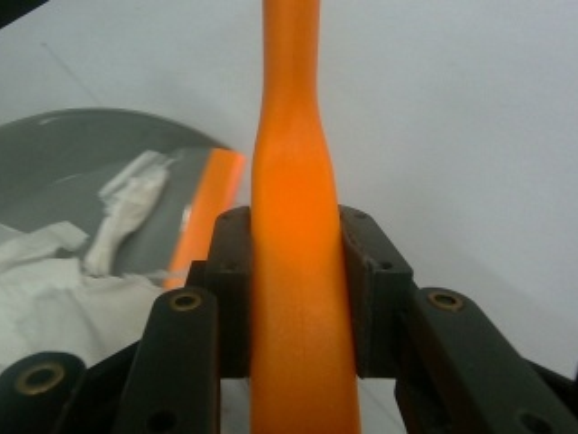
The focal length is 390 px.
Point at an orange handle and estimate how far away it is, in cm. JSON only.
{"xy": [302, 357], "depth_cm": 7.7}
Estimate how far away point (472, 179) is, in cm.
16.9
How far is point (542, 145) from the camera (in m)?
0.171
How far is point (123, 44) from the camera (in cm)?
26.2
